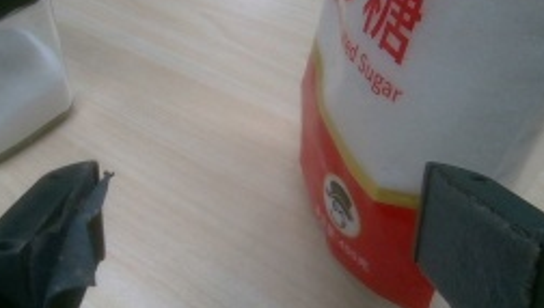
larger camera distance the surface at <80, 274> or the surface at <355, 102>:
the surface at <355, 102>
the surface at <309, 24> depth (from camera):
33.0 centimetres
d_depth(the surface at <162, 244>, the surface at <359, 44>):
5.8 centimetres
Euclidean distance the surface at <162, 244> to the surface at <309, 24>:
20.1 centimetres
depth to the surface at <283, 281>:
18.2 centimetres
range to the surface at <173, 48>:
30.0 centimetres
